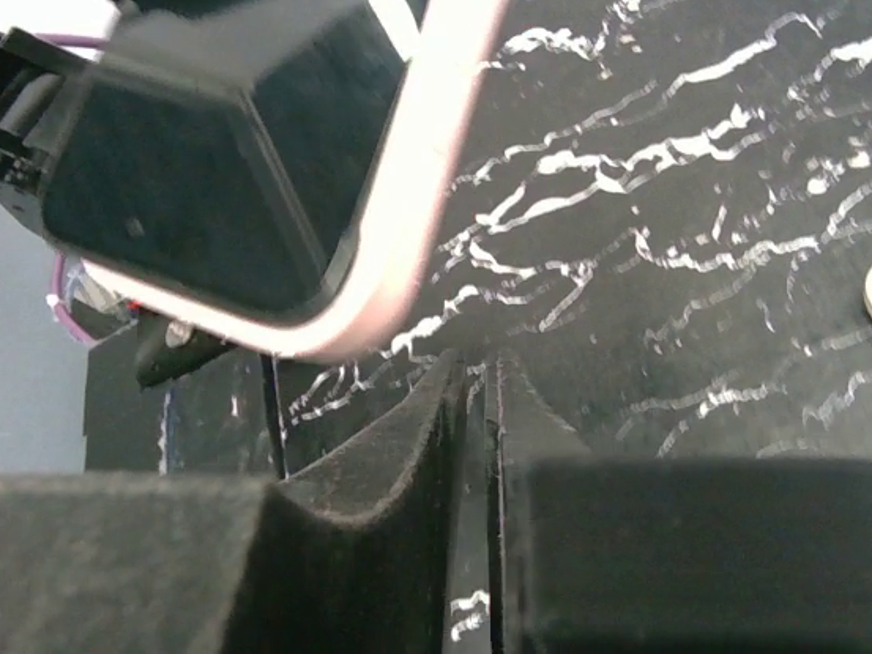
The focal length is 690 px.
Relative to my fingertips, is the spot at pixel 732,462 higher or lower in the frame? lower
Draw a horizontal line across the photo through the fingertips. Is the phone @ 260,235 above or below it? above
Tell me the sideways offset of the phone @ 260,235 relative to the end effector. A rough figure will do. left by 3 cm
